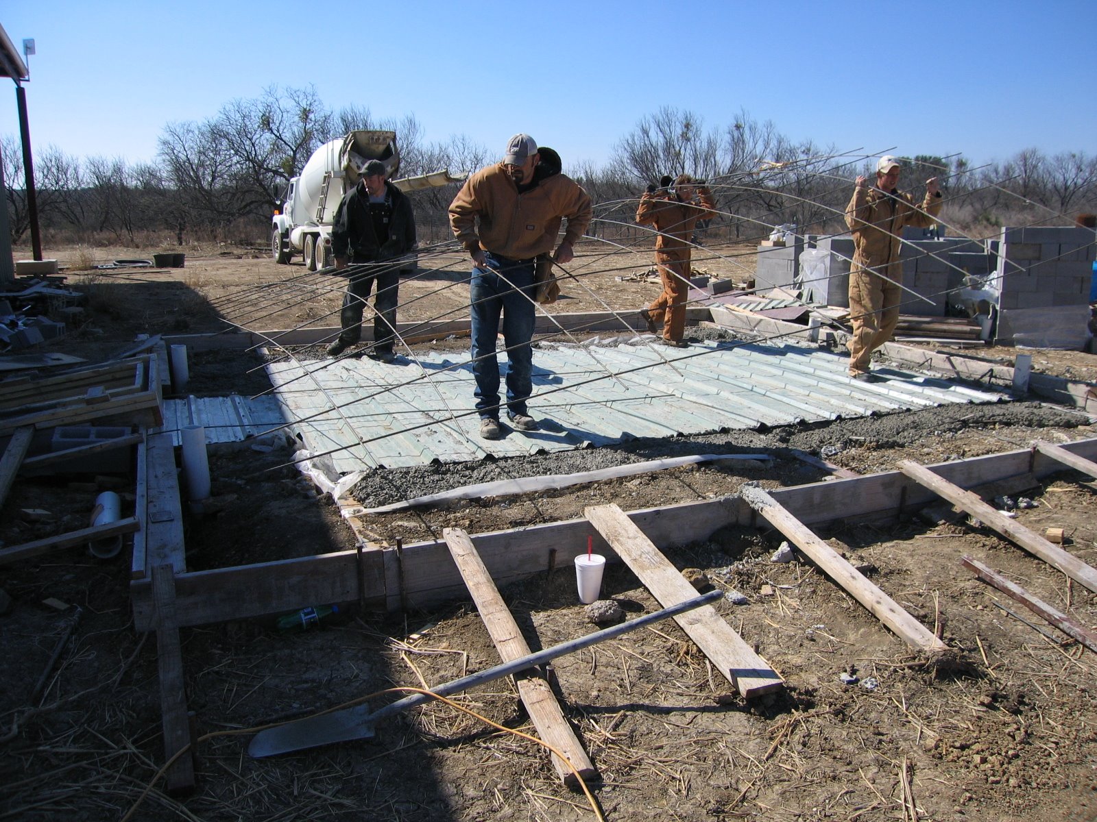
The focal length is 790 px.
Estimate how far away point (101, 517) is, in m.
3.43
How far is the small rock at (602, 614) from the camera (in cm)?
313.3
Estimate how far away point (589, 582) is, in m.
3.27
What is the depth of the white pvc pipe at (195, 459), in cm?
383.0
